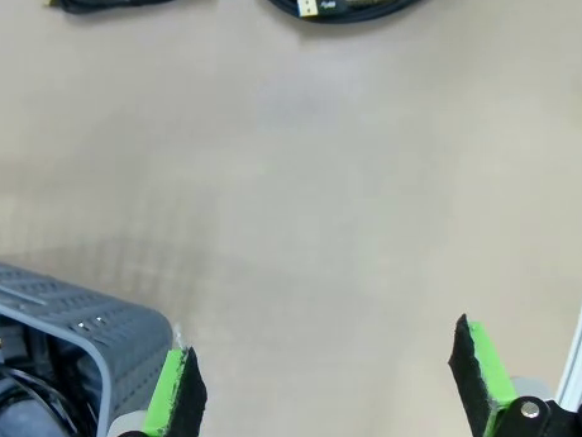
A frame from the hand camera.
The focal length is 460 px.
Question: How far away does the spot at pixel column 99, row 259 sit from the point where this was shot? Report lengths in cm.
Answer: about 32.4cm

Question: How far apart, point to point, are the spot at pixel column 485, row 134 and the spot at pixel column 99, row 259? Report lengths in cm.
Answer: about 29.9cm

Question: Length of the straight line joining the spot at pixel column 215, row 167 and the spot at pixel column 252, row 428? Report lengths in cm.
Answer: about 19.2cm

Question: From the camera, how far is the spot at pixel column 252, row 428? Report lengths in cm.
Answer: about 31.3cm

Question: what is distance of the spot at pixel column 353, row 172 to the camera
Report lengths in cm.
Answer: about 31.5cm

